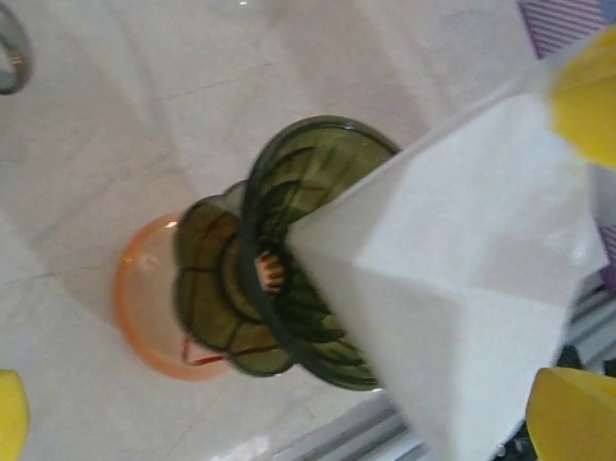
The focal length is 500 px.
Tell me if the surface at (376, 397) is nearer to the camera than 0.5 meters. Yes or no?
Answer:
Yes
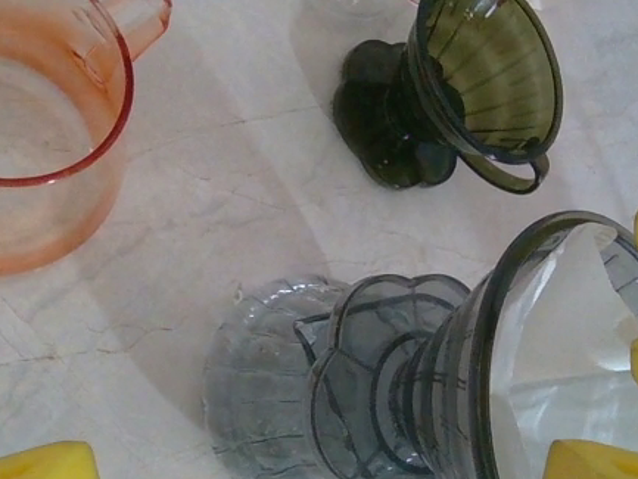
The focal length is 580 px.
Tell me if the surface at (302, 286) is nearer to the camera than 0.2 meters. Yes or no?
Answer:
No
